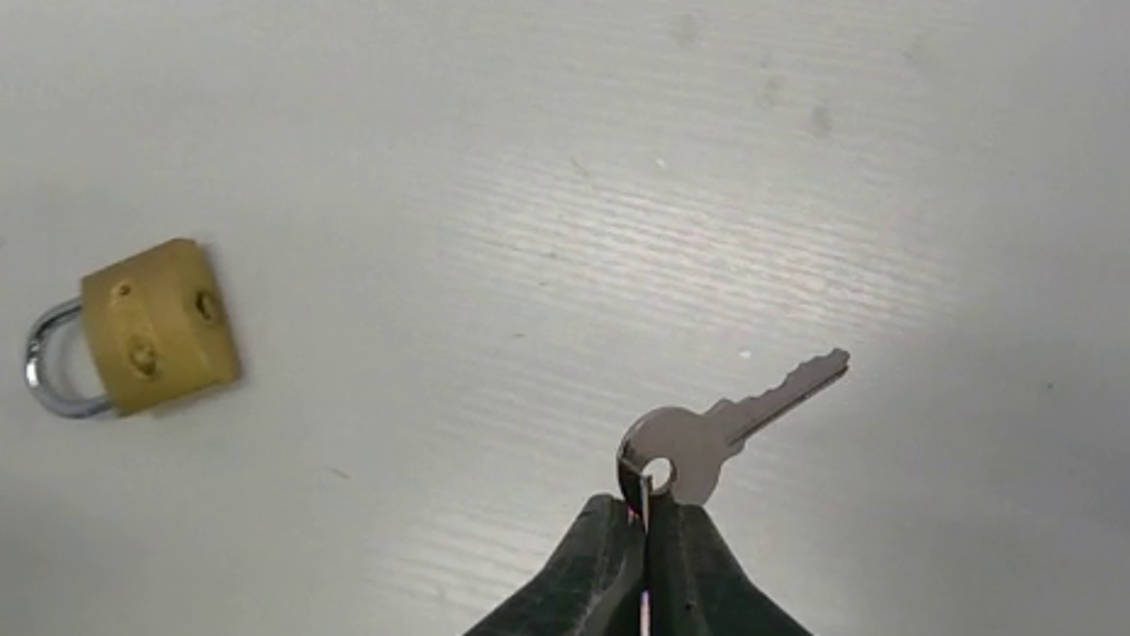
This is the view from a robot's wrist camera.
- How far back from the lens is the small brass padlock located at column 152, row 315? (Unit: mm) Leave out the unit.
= 294
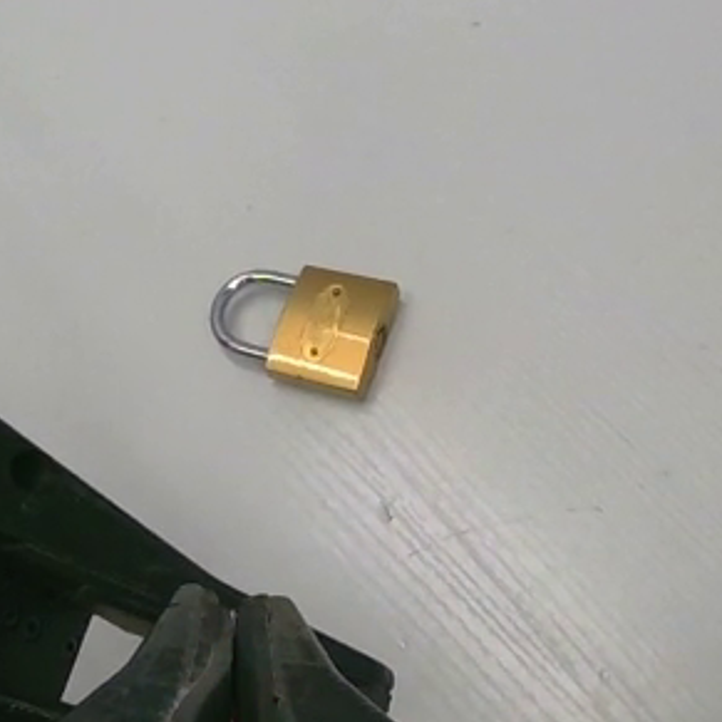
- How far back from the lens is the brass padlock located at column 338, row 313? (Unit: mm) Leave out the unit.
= 373
